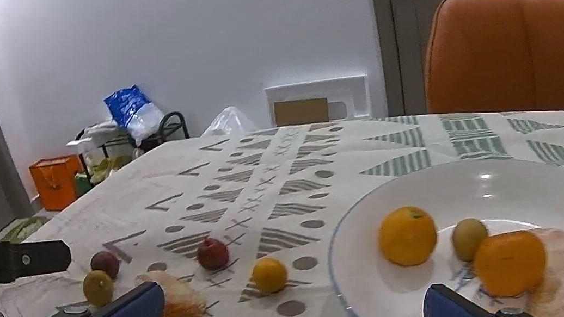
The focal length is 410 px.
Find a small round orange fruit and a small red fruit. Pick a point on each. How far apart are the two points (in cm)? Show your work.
Small round orange fruit: at (512, 260), depth ≈ 20.2 cm
Small red fruit: at (212, 253), depth ≈ 31.1 cm
Offset in the image plane ≈ 18.6 cm
Depth offset = 31.1 − 20.2 = 10.9 cm
Total distance = √(offset in the image plane² + depth offset²) = √(18.6² + 10.9²) = 21.6 cm
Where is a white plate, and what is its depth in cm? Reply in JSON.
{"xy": [512, 194], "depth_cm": 27.9}
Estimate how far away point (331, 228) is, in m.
0.331
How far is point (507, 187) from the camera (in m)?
0.283
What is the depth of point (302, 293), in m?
0.269
